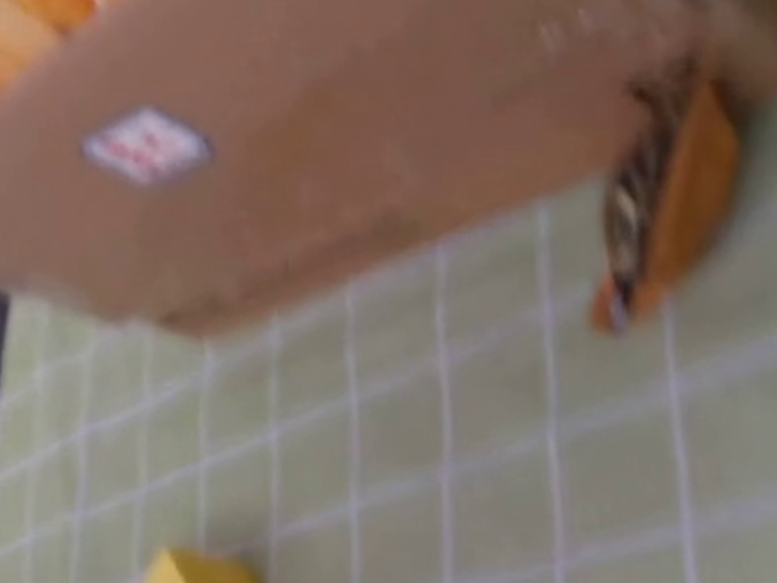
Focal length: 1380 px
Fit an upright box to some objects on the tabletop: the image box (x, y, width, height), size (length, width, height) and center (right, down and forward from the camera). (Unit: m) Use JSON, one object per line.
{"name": "brown wrapped snack", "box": [592, 62, 148, 272], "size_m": [0.074, 0.030, 0.036], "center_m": [0.076, -0.021, 0.383]}

